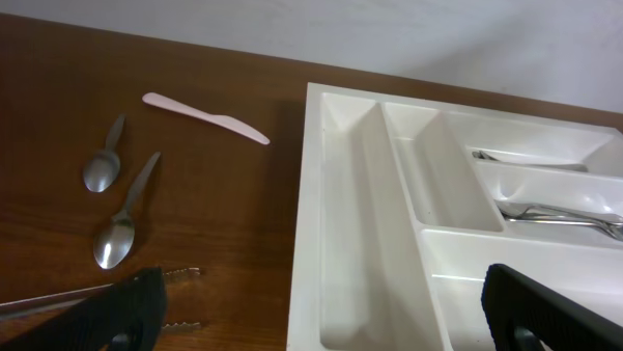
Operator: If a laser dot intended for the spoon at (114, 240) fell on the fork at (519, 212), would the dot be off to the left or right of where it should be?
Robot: right
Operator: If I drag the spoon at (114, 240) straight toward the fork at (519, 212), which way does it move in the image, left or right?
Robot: right
